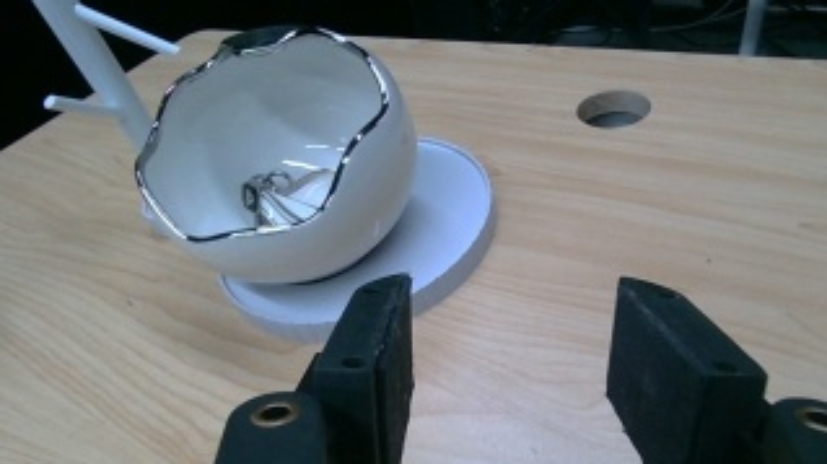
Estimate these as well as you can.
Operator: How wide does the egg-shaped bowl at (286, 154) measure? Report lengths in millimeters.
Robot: About 140 mm.
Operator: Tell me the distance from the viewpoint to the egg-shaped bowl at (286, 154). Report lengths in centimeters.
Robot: About 33.0 cm.
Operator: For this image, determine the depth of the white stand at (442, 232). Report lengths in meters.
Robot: About 0.309 m.
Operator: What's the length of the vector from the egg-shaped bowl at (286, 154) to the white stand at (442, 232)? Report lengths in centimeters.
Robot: About 10.6 cm.
